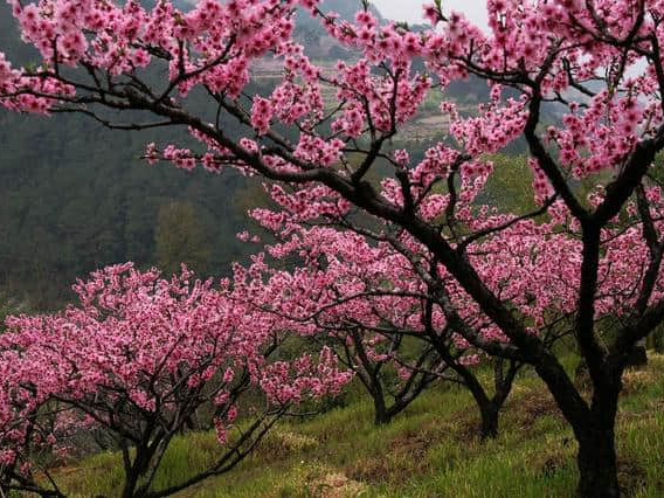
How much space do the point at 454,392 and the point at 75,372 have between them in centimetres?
1033

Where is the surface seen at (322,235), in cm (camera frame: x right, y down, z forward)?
(-25, -33, 1366)

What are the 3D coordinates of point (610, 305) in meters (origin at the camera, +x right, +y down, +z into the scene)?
(6.05, 1.23, 12.21)

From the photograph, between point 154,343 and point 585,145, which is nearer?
point 585,145

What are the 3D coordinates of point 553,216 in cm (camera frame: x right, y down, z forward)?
(306, -44, 776)

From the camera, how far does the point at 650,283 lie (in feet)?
17.2

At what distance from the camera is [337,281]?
13.5 m

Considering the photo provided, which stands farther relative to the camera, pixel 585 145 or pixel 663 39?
pixel 663 39

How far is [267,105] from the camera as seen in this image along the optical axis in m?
4.51

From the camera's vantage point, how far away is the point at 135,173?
242ft

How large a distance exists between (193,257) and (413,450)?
44.6 meters

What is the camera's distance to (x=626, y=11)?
5.20 meters

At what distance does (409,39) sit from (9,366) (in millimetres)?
9446

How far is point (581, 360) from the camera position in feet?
44.9

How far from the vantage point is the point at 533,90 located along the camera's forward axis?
4.20m

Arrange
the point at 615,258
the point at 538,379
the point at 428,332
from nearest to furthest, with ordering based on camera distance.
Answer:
the point at 428,332
the point at 615,258
the point at 538,379

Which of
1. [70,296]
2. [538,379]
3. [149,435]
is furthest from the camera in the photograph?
[70,296]

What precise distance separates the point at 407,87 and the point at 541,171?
4.57ft

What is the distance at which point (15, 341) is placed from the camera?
10.8 m

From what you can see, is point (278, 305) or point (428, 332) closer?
point (428, 332)

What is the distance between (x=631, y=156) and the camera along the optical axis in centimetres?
415

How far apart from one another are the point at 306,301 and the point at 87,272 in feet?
208

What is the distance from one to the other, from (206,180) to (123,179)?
35.9ft
